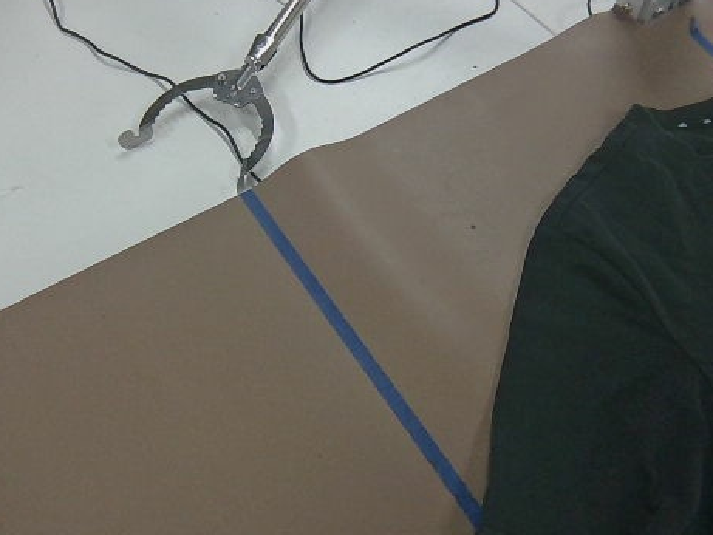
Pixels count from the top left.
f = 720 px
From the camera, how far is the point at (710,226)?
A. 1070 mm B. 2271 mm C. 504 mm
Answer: C.
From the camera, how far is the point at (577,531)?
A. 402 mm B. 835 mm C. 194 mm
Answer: A.
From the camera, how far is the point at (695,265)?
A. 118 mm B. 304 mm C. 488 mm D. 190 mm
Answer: C.
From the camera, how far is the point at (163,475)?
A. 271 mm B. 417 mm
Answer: B.
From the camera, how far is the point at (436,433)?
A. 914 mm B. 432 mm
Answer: B.
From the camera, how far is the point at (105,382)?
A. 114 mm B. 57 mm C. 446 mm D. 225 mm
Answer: C.
